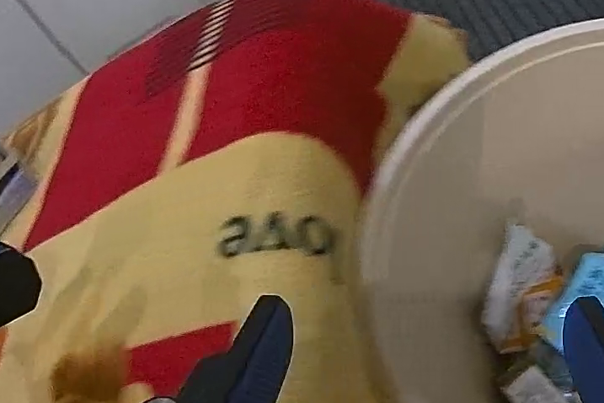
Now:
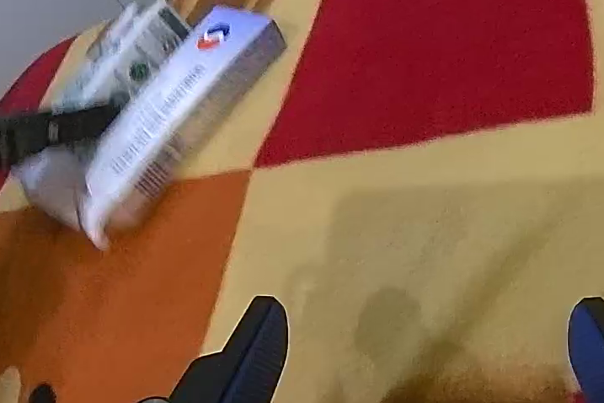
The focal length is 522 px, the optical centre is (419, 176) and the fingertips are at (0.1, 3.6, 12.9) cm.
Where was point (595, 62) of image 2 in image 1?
[171, 139]
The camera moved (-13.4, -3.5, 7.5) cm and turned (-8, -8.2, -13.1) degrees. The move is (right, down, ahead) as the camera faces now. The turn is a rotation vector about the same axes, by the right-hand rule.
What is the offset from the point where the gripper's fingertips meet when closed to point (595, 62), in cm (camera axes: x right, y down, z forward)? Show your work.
Match in image 1: (171, 139)
Lens distortion: too large to triangulate
Depth ≈ 16.4 cm
Right of the camera ≈ 5.9 cm
Down from the camera ≈ -3.8 cm
Offset = (right, down, depth) − fingertips = (5.9, -3.8, 16.4) − (0.1, 3.6, 12.9) = (5.8, -7.4, 3.5) cm
Between the fingers? no
